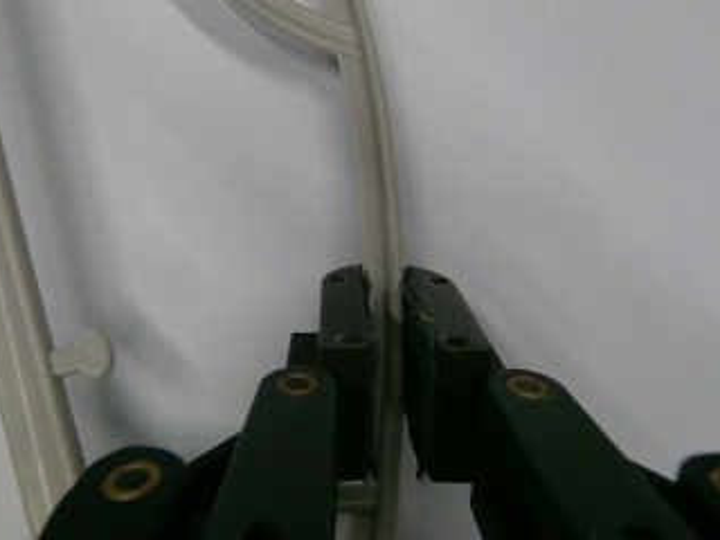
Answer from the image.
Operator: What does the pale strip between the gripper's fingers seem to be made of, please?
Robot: It seems to be made of plastic.
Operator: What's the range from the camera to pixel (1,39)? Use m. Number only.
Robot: 0.114
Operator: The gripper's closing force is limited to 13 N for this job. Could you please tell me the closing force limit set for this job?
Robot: The closing force limit is 13 N.
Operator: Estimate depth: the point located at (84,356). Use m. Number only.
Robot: 0.085
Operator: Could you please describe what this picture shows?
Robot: A dark two-fingered gripper is positioned around a thin, pale, curved piece against a plain white background, with another pale piece bearing a small round-ended knob at the left.
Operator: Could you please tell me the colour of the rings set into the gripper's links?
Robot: Brass or gold.
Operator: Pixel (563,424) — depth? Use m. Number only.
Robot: 0.065
